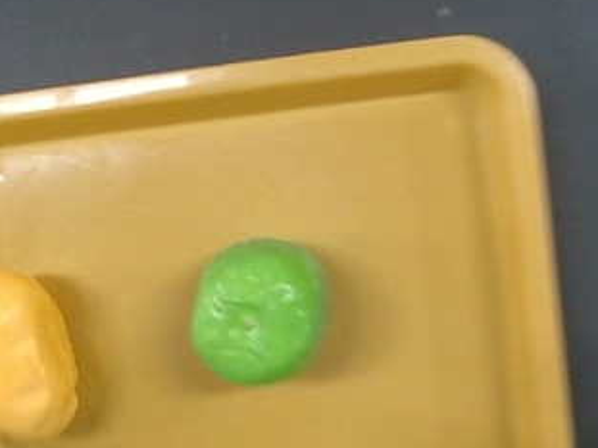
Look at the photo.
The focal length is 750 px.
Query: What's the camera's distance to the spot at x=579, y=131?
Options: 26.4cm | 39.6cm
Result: 39.6cm
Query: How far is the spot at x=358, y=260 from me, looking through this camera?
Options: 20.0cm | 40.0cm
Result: 40.0cm
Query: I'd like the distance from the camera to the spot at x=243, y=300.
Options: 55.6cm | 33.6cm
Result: 33.6cm
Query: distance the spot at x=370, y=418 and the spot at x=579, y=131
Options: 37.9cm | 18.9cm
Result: 18.9cm
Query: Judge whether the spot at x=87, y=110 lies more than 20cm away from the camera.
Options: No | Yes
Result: Yes
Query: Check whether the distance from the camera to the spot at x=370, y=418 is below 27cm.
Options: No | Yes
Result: No
